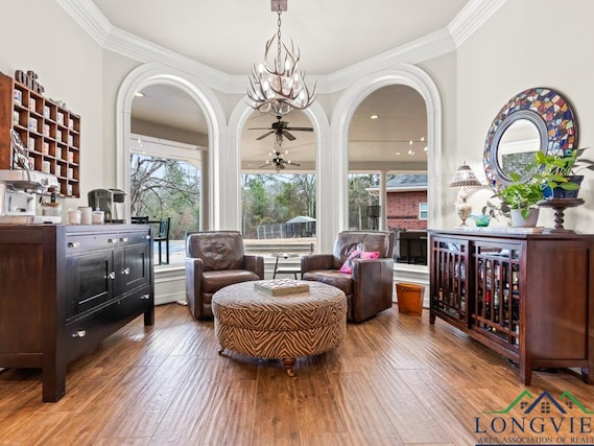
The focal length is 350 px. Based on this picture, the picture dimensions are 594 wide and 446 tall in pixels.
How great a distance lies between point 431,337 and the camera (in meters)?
3.26

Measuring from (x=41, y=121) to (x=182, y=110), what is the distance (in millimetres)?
2637

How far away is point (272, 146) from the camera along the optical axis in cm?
676

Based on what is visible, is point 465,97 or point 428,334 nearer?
point 428,334

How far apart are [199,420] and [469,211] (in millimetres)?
3095

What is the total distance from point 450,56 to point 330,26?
149 cm

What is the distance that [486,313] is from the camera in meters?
2.77

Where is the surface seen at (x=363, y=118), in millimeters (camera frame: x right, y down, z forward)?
(1230, -1936, 6475)

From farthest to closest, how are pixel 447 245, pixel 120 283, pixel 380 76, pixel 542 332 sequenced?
pixel 380 76 → pixel 447 245 → pixel 120 283 → pixel 542 332

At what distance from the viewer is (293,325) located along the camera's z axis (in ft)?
8.07

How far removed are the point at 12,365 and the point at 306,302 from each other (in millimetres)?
1892

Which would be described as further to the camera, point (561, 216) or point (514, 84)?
point (514, 84)

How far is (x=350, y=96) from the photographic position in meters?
4.99

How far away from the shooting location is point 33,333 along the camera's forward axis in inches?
80.8

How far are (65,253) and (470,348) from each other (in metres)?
3.18

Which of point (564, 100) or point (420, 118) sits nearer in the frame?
point (564, 100)

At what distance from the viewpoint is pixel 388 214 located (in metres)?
8.62

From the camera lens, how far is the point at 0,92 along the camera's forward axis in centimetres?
233

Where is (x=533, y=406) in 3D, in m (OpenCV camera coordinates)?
(1.39, 1.08, 2.10)

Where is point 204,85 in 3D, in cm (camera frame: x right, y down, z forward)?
(-130, -192, 478)

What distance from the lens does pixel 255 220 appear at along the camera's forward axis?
18.2 feet

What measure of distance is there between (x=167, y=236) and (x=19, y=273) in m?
2.81

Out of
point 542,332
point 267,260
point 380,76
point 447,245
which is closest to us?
point 542,332
